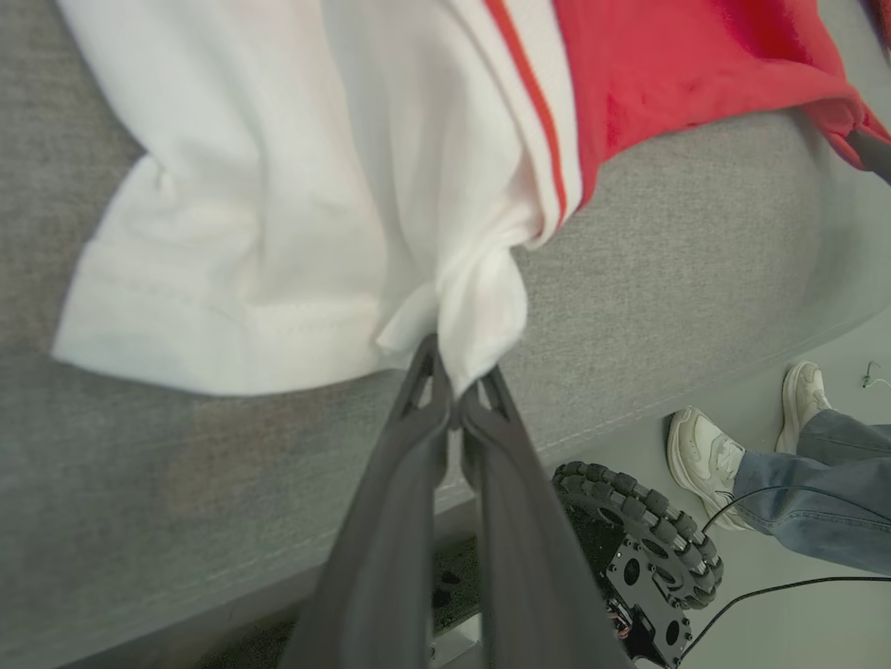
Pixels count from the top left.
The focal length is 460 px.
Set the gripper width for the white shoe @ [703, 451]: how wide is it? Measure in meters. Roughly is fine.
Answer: 0.13 meters
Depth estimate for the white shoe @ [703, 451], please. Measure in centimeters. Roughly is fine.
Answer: 69 centimeters
